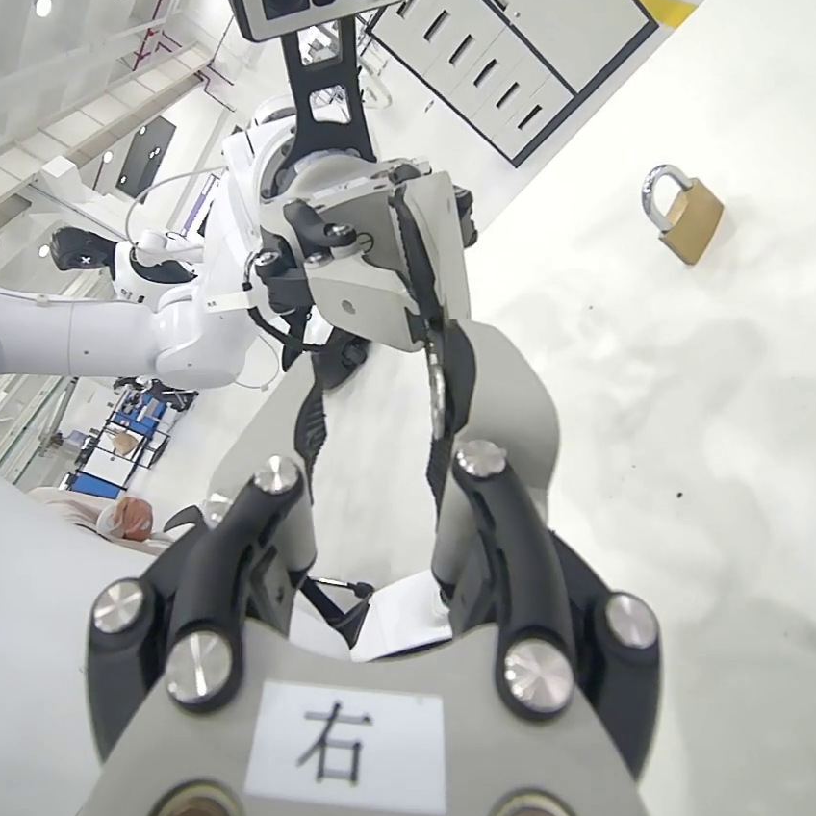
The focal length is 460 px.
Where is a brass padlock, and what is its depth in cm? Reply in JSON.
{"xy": [682, 215], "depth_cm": 28.5}
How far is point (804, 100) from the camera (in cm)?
27.5
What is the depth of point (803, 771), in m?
0.149
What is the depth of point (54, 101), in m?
4.616
